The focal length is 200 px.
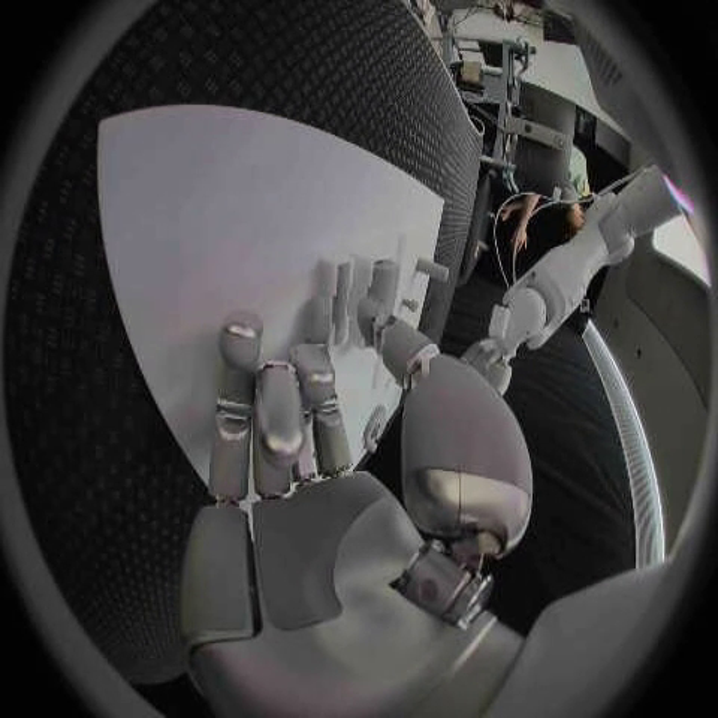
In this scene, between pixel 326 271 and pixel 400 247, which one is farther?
pixel 400 247

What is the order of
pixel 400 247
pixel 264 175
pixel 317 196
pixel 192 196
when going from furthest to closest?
1. pixel 400 247
2. pixel 317 196
3. pixel 264 175
4. pixel 192 196

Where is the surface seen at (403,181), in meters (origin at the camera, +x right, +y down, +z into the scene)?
(0.049, -0.137, 0.164)

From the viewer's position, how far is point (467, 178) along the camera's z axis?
35.8cm

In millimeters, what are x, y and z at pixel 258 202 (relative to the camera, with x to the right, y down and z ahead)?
(-46, -60, 79)

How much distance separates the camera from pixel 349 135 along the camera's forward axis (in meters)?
0.103

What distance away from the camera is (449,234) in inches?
14.36

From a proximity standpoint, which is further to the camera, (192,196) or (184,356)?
(184,356)

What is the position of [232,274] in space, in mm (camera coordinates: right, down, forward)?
(-58, -32, 84)

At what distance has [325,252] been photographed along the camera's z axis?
12.5 cm

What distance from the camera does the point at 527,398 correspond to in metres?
1.115

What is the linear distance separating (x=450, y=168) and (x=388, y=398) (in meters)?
0.355

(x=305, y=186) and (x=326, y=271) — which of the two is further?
(x=326, y=271)

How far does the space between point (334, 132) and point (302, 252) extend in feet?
0.216

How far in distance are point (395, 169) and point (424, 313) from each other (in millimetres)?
281

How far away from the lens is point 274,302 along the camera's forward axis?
10.9cm

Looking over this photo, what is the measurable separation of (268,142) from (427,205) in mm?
221

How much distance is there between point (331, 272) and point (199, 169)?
0.096 m

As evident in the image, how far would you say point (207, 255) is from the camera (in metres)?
0.071

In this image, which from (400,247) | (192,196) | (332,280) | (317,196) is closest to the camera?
(192,196)

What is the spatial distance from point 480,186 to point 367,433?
138.5 cm

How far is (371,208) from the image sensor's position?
0.472 feet

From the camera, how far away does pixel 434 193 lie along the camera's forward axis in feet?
0.778
